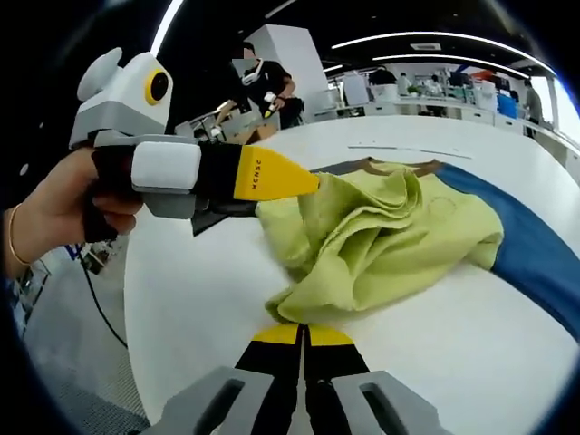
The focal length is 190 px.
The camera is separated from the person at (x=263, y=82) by 45 in.
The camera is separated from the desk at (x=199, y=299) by 7 in.
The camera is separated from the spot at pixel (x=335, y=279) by 4 in.
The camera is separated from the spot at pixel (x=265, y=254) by 8 in.
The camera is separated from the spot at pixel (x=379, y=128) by 21 in.
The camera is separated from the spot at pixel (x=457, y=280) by 4 in.
